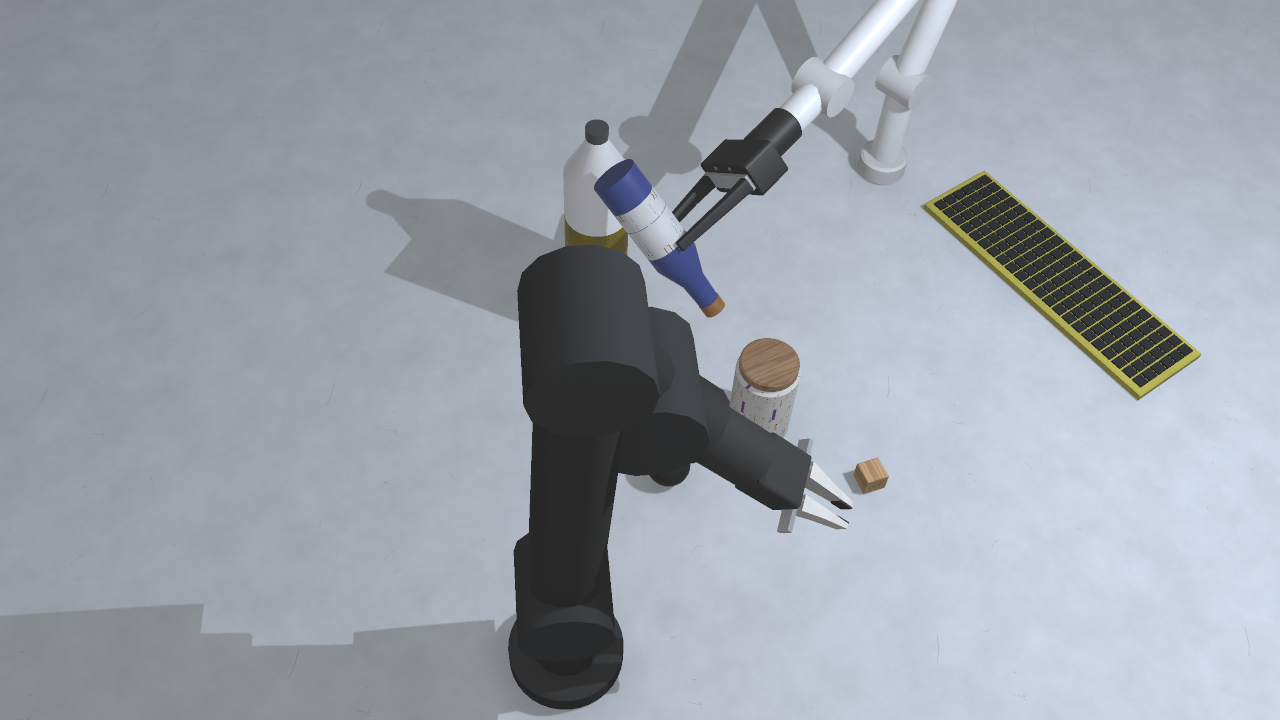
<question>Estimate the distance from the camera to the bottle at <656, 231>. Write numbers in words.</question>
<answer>one hundred fifty centimetres</answer>
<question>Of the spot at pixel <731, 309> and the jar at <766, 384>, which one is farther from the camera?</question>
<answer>the spot at pixel <731, 309></answer>
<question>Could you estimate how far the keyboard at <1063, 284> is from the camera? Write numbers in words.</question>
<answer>one hundred seventy-nine centimetres</answer>
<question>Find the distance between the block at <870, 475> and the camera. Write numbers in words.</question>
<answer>one hundred fifty-seven centimetres</answer>
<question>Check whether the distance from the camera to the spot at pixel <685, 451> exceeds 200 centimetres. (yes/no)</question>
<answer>no</answer>
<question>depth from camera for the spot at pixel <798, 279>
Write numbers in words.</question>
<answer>one hundred eighty centimetres</answer>
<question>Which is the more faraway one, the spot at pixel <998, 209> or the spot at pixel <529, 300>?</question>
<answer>the spot at pixel <998, 209></answer>
